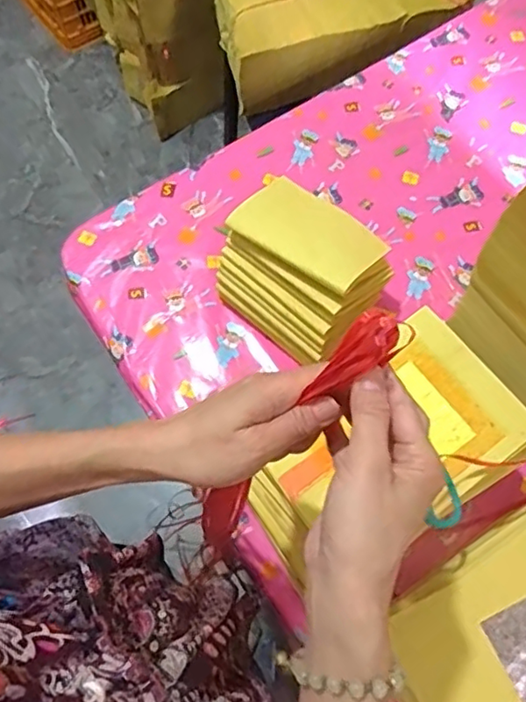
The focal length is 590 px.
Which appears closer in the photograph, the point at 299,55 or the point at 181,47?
the point at 299,55

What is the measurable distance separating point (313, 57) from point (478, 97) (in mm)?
395

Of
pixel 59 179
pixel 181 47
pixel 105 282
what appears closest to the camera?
pixel 105 282

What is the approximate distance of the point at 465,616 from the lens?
559 millimetres

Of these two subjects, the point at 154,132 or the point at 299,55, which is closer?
the point at 299,55

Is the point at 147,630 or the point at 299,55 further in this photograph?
the point at 299,55

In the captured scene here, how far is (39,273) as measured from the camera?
5.130 feet

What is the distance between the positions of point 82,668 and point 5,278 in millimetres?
1429

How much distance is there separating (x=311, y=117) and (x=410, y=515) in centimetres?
65.9

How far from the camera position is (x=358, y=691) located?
0.294 meters

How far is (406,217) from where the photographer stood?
2.578 feet

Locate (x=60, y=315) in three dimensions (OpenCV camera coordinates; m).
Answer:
(-0.530, -0.093, 1.547)

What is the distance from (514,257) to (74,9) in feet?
5.466

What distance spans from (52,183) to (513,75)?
1255 millimetres

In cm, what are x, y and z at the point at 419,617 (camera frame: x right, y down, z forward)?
(14.5, 24.6, 56.2)

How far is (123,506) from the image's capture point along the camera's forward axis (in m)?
1.161

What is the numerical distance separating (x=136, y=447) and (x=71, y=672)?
11.6 centimetres

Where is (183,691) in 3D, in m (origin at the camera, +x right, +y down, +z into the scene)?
(-0.054, 0.231, 0.415)

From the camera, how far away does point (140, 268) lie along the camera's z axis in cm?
75.0

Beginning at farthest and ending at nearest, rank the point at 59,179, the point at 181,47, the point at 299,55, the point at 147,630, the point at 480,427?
the point at 59,179
the point at 181,47
the point at 299,55
the point at 480,427
the point at 147,630

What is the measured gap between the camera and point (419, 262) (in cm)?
76.0

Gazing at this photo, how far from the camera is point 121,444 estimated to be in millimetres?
352

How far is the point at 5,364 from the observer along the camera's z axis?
4.962 ft
